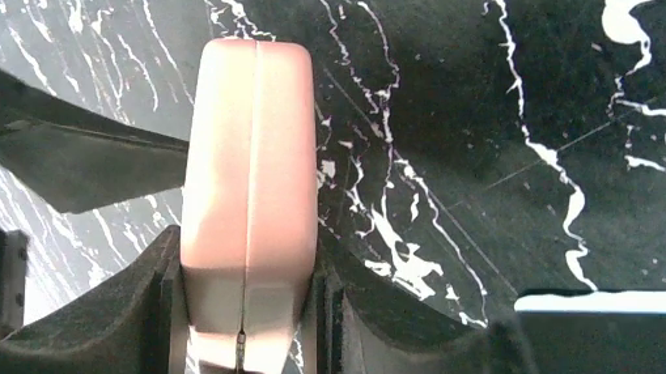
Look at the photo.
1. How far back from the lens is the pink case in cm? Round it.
11 cm
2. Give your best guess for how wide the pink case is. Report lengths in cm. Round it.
3 cm
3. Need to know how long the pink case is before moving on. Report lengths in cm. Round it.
7 cm
